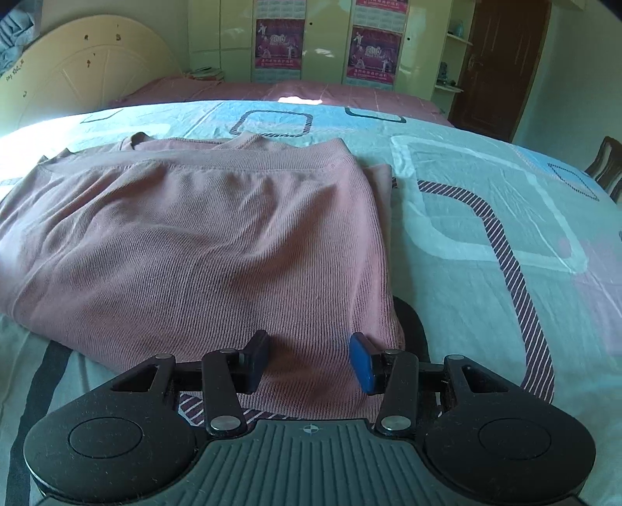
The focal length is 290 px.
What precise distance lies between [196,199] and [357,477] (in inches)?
8.95

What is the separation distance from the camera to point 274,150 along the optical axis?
12.23 inches

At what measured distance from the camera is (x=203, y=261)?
0.175 metres

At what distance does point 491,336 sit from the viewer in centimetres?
16.8

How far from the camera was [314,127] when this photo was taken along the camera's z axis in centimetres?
37.6

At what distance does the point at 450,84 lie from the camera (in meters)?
2.088

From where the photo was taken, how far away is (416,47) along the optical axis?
1695mm

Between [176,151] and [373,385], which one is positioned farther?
[176,151]

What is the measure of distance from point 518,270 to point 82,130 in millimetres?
715

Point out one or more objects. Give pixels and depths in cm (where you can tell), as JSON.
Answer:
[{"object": "sheet", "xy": [486, 218], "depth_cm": 25.7}, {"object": "dark door", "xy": [502, 66], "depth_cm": 190.2}, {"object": "cream headboard", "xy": [78, 74]}]

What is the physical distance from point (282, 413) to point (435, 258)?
0.530 ft

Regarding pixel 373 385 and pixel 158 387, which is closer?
pixel 158 387

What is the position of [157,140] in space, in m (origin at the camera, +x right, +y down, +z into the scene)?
(-0.203, -0.169, 0.316)

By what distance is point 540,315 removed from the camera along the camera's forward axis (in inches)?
7.11

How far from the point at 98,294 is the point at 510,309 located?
29.1 centimetres

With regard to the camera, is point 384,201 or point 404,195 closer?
point 384,201

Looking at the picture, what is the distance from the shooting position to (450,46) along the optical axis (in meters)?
1.819

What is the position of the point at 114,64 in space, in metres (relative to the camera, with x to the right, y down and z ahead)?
(-1.152, -1.190, 1.070)
